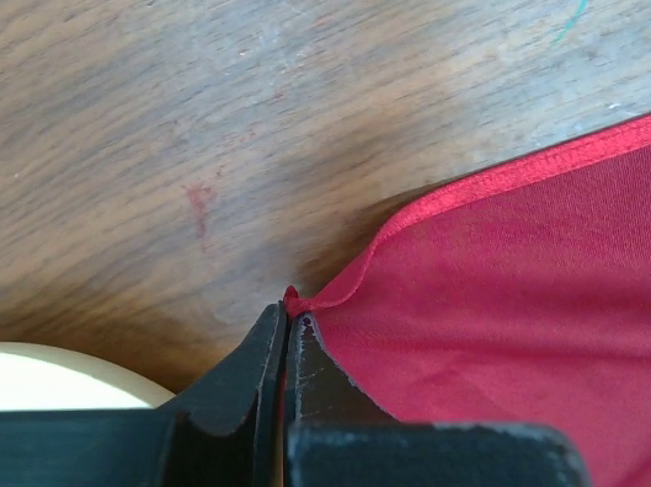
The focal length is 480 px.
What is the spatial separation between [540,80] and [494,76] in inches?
0.48

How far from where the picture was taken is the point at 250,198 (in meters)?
0.152

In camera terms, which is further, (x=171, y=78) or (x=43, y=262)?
(x=43, y=262)

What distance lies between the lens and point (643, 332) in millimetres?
149

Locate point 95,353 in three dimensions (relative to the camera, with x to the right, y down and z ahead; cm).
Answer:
(-9.1, 4.4, 18.7)

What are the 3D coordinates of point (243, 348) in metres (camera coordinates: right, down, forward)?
(-0.018, 0.023, 0.105)

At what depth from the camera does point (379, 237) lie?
146 millimetres

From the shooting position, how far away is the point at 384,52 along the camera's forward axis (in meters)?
0.130

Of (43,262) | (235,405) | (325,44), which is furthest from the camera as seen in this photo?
(43,262)

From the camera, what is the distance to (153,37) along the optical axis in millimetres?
135

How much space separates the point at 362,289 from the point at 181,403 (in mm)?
87

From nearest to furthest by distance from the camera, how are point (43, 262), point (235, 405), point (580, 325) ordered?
point (235, 405)
point (580, 325)
point (43, 262)

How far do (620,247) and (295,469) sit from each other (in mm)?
139

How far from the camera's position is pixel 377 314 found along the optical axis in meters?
0.157

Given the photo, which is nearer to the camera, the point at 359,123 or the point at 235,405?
the point at 235,405

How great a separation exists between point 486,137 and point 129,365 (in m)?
0.155

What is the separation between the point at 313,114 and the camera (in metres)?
0.139

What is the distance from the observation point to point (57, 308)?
180mm

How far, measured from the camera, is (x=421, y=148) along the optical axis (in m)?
0.140

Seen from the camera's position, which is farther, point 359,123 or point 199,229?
point 199,229

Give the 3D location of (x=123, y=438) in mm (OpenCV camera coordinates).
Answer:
(-14, 13, 32)

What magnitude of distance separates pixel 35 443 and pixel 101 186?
0.460 ft

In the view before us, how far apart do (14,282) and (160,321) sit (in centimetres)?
5.8
